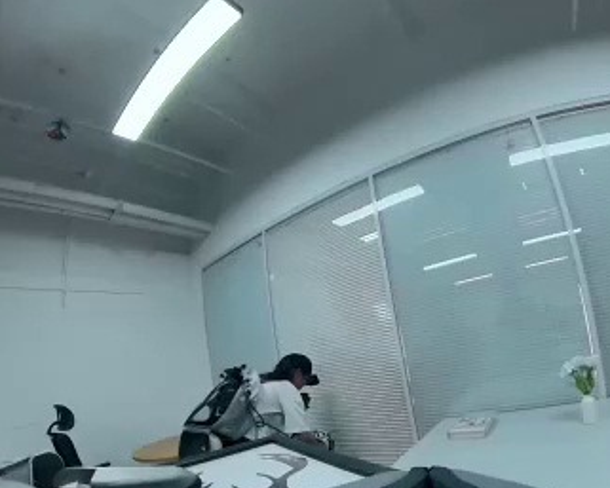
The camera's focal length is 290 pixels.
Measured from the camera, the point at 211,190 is 354.8 centimetres away.
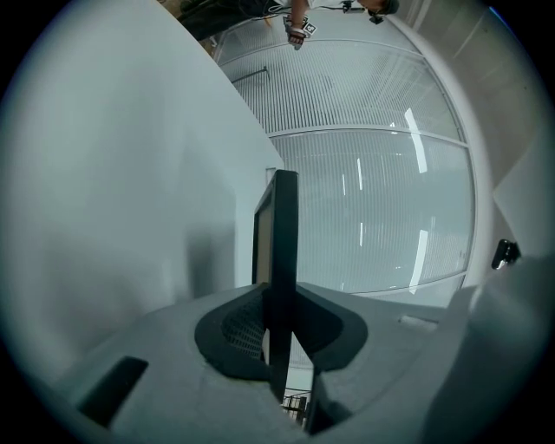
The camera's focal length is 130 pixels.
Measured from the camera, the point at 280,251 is 8.8 centimetres away.
